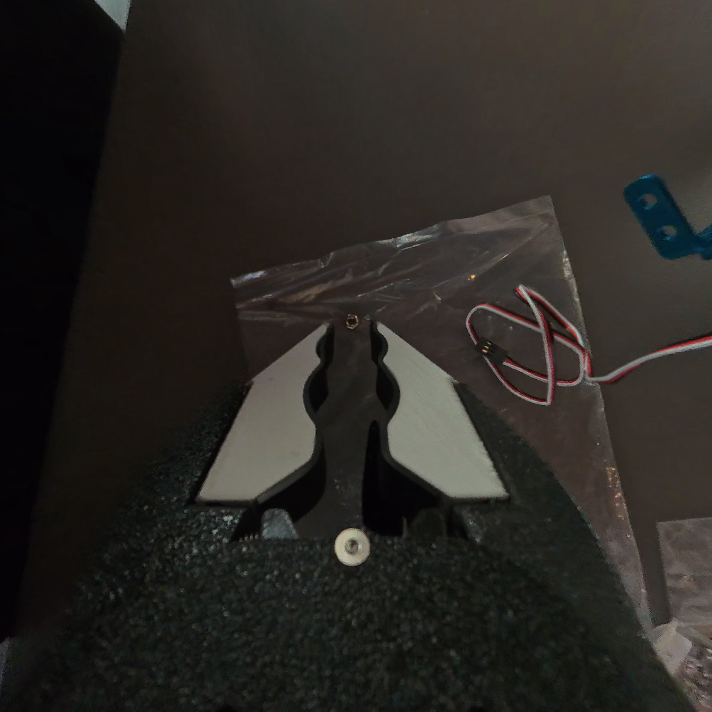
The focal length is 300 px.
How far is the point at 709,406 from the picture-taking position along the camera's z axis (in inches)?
5.98

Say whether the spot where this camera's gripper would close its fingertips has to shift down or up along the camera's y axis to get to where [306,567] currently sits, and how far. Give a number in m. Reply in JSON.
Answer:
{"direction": "down", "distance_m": 0.050}

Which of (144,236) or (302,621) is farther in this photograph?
(144,236)

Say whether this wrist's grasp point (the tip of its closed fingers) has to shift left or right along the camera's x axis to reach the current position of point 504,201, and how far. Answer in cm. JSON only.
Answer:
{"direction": "right", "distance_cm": 7.9}

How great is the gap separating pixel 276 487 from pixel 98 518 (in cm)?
17.4

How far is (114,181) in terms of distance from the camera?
16.8cm

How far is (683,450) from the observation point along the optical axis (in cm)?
15.3

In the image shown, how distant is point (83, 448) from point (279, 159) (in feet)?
0.638

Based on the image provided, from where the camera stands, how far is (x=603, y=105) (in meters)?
0.155

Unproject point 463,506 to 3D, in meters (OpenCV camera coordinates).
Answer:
(0.022, 0.031, 0.062)

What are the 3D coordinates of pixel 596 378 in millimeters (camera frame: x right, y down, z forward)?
(125, 12, 155)

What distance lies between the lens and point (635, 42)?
0.154 meters

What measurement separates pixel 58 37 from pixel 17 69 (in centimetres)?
3.1

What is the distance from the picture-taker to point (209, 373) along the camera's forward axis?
16.5 centimetres

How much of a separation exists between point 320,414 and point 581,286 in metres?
0.153

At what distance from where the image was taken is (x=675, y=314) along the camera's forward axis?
15.3 centimetres

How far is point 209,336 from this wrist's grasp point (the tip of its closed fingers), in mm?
81

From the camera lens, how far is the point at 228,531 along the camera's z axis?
0.188ft

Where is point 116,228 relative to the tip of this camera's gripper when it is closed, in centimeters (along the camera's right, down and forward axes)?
(-13.4, -5.6, 1.6)

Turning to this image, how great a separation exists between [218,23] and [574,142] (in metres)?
0.204

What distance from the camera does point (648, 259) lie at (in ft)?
0.505

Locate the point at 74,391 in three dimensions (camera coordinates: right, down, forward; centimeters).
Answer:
(-15.8, 2.0, 16.8)

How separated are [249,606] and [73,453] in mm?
189
